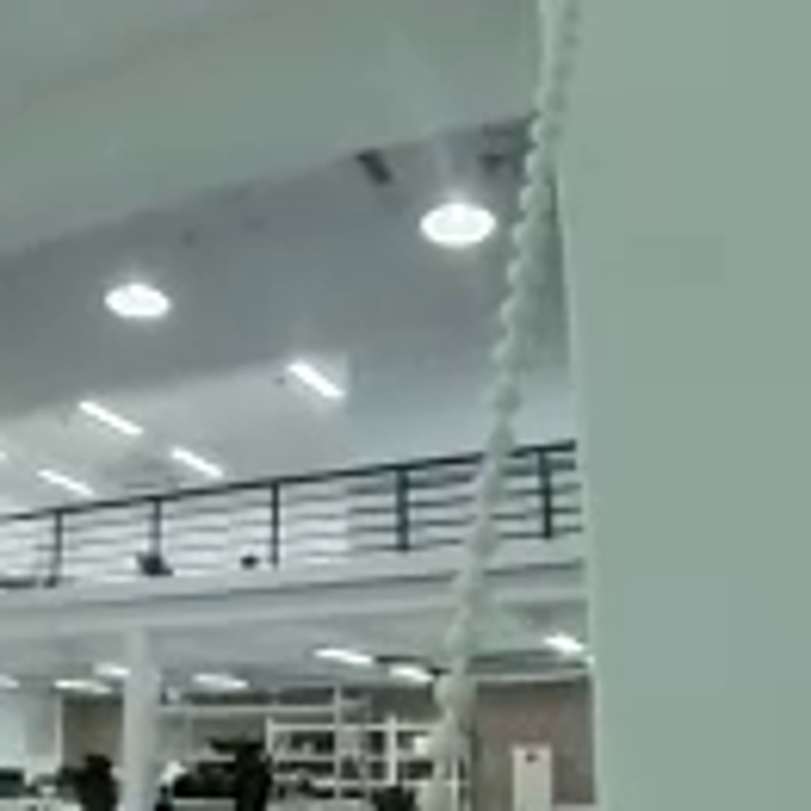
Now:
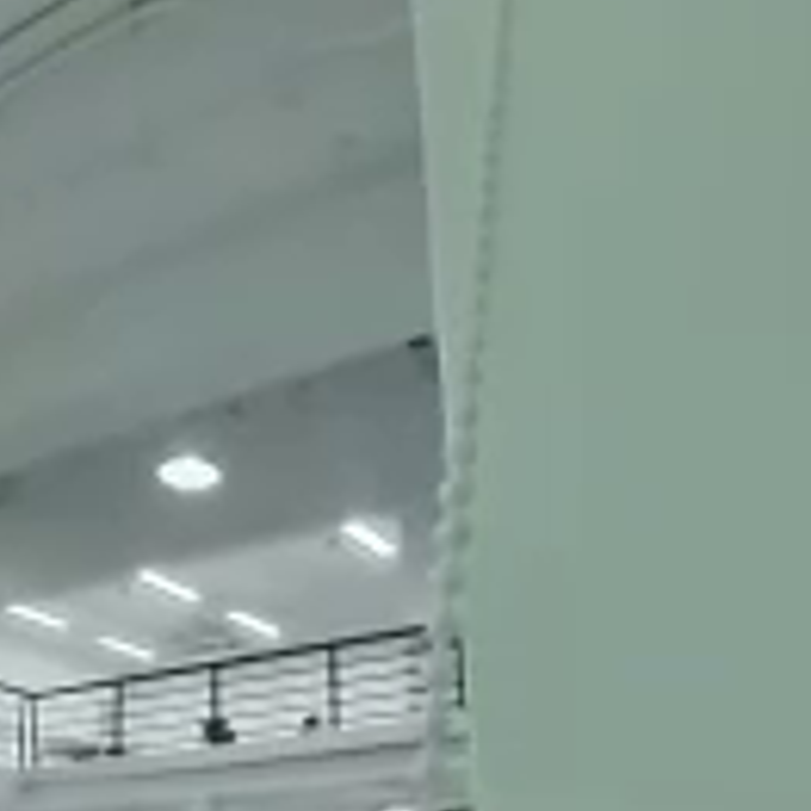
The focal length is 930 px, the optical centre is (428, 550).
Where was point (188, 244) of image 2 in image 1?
[171, 37]
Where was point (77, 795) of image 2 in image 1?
[13, 624]
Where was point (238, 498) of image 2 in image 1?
[185, 330]
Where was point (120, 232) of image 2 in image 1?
[103, 20]
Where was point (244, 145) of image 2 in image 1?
out of view
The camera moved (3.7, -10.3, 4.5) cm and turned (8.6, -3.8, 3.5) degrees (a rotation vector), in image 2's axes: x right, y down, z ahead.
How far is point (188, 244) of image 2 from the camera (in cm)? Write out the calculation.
Same point in image 1: (171, 37)
Lens distortion: too large to triangulate
Depth ≈ 177.2 cm
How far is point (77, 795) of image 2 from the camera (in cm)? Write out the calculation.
Same point in image 1: (13, 624)
Lens distortion: too large to triangulate
Depth ≈ 441.9 cm
